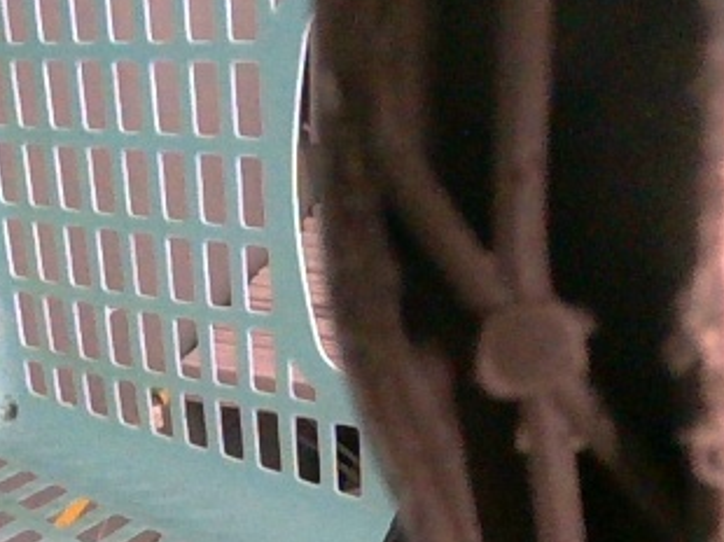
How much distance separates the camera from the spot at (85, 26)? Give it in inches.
I'd estimate 12.3 in.

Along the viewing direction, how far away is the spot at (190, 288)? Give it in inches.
Maybe 12.6 in.

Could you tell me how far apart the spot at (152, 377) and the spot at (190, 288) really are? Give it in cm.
Roughly 4.0 cm in a straight line.

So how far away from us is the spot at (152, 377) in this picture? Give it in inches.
The depth is 13.2 in.

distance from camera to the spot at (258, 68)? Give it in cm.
I'd say 27.9 cm.

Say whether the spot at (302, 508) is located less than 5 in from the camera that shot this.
no

